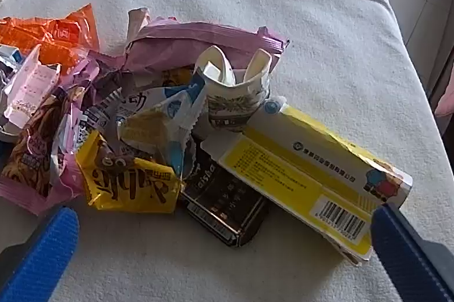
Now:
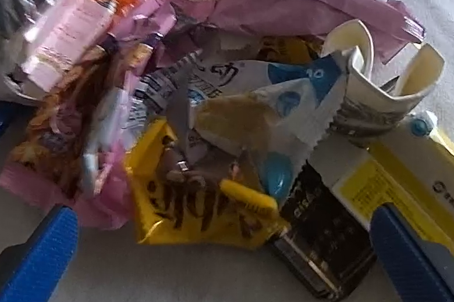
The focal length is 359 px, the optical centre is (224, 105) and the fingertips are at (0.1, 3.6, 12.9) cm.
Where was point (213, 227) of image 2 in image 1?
[138, 196]
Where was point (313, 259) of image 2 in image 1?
[215, 213]
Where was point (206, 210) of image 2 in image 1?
[131, 183]
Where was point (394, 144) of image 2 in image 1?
[256, 123]
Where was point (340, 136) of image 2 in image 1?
[220, 128]
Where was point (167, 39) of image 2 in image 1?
[98, 85]
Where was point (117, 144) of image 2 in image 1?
[70, 149]
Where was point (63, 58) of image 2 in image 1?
[30, 106]
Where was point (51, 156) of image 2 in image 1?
[29, 169]
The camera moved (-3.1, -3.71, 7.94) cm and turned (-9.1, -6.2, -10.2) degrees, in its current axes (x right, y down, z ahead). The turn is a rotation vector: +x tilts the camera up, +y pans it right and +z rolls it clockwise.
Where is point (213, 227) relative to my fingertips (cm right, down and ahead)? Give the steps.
Match in image 1: (138, 196)
Lens distortion: small
Corrected for the turn = (138, 196) rotated by (9.1, 6.2, 10.2) degrees = (171, 124)
Shift in y = 124 - 227 = -103 px
Pixels from centre = 124 - 105 = 19 px
Depth = (focal length × move down - pixels from centre × move ahead) / shift = (359 × (-3.71) - 19 × 7.94) / (-103) = (-1331.89 - 150.86) / (-103) = -1482.75 / (-103) = 14.4 cm
Right of the camera ≈ -0.5 cm
Down from the camera ≈ 5.1 cm
From the fingertips = (right, down, depth) - fingertips = (-0.5, 5.1, 14.4) - (0.1, 3.6, 12.9) = (-0.6, 1.5, 1.5) cm
Between the fingers? no
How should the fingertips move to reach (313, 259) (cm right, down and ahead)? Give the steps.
Match in image 1: (215, 213)
Lens distortion: too large to triangulate
Depth by eye ≈ 15.0 cm
Right of the camera ≈ 4.1 cm
Down from the camera ≈ 7.1 cm
From the fingertips = (right, down, depth) - fingertips = (4.1, 7.1, 15.0) - (0.1, 3.6, 12.9) = (4.0, 3.5, 2.1) cm
Between the fingers? no
